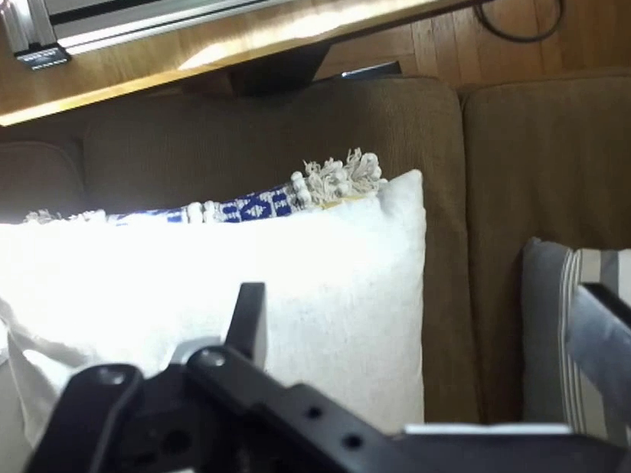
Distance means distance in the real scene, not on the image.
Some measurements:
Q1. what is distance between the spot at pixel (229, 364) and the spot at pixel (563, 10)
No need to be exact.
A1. 150 centimetres

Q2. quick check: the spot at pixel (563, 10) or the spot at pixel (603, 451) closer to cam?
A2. the spot at pixel (603, 451)

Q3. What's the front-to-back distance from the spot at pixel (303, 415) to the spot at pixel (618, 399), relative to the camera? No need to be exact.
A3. 4 centimetres

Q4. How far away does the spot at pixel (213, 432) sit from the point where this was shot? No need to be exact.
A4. 11 centimetres

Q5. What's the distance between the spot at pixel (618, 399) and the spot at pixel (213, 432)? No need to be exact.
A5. 9 centimetres

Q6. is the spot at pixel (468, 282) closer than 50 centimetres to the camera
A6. no

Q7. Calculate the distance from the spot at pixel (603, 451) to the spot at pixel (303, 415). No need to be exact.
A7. 5 centimetres

